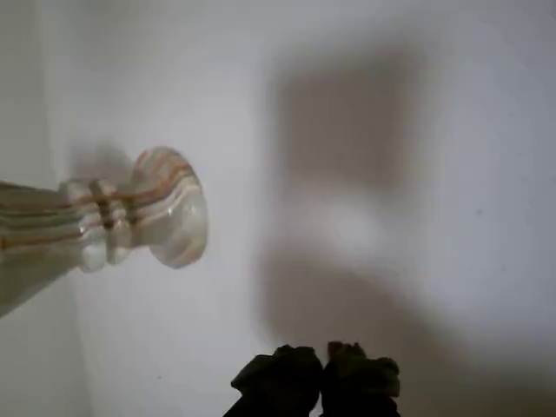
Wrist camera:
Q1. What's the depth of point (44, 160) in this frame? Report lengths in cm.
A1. About 25.5 cm

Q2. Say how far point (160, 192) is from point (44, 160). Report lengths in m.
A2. About 0.195 m

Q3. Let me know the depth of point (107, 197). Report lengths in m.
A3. About 0.113 m

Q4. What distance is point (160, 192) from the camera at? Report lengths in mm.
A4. About 124 mm

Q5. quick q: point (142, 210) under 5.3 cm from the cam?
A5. No

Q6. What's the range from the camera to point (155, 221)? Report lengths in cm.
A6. About 12.2 cm

